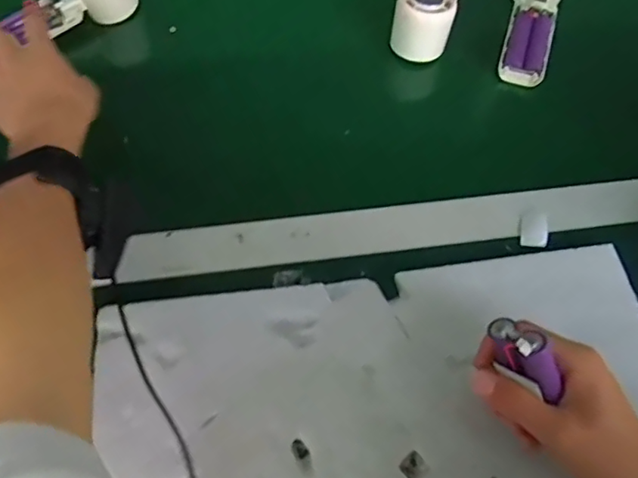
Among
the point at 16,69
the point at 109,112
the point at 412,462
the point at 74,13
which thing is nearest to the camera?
the point at 412,462

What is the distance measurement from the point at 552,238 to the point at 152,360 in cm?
32.7

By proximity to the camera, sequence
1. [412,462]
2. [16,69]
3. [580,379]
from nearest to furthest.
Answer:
[580,379], [412,462], [16,69]

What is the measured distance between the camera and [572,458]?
325mm

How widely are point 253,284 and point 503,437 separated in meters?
0.207

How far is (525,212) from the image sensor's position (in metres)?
0.457

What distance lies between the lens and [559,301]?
414mm

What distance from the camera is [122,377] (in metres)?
0.380

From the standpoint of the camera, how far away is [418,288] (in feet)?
1.368

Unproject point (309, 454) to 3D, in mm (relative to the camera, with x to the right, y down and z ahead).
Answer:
(-6, 142, 370)

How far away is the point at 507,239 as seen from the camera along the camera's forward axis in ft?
1.490

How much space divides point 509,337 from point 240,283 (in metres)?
0.204

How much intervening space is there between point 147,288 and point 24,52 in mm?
215

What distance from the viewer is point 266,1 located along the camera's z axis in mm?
700

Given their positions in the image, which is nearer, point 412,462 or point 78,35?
point 412,462

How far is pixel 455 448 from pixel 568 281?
153mm

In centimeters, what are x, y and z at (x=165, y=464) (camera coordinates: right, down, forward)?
(-9.9, 14.5, 36.1)

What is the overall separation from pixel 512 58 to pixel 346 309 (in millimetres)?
309

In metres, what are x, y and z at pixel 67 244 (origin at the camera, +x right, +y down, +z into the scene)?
(-0.148, 0.003, 0.322)

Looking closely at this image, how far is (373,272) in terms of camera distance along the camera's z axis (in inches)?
17.10

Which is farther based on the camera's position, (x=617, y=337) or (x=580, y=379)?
(x=617, y=337)

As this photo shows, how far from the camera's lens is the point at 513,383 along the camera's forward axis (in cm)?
33.5
